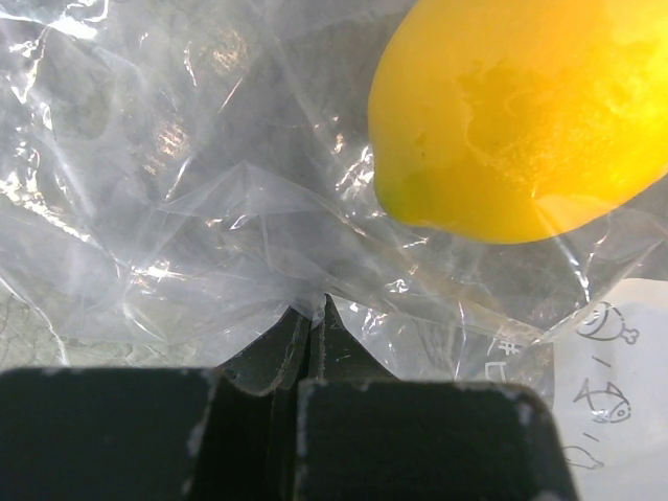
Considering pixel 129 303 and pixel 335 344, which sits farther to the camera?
pixel 129 303

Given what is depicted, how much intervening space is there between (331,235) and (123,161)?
7.2cm

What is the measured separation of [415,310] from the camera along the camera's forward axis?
167 millimetres

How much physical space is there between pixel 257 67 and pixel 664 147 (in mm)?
102

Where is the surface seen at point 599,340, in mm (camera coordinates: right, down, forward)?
(121, 41, 184)

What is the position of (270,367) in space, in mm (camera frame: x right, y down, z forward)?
(-13, 23, 80)

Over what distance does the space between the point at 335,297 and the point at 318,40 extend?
0.295 ft

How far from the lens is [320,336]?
0.100m

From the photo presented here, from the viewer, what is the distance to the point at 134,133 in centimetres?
12.5

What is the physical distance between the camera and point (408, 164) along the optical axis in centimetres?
9.9

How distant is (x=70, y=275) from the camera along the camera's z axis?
0.477ft

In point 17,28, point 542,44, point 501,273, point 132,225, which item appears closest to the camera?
point 542,44

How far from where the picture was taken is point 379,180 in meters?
0.111

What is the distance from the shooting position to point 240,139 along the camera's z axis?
0.129 metres

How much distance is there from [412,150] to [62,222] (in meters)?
0.117

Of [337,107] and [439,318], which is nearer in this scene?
[337,107]

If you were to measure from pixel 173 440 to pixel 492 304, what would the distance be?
0.160m

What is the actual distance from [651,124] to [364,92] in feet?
0.247

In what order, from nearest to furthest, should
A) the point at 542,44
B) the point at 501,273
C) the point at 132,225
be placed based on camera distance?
1. the point at 542,44
2. the point at 132,225
3. the point at 501,273

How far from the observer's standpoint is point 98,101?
0.120 metres

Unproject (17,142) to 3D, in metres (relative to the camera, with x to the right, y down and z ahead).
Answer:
(-0.096, -0.033, 0.123)

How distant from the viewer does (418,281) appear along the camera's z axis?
0.527 feet

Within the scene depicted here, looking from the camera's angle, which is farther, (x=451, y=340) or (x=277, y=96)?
(x=451, y=340)
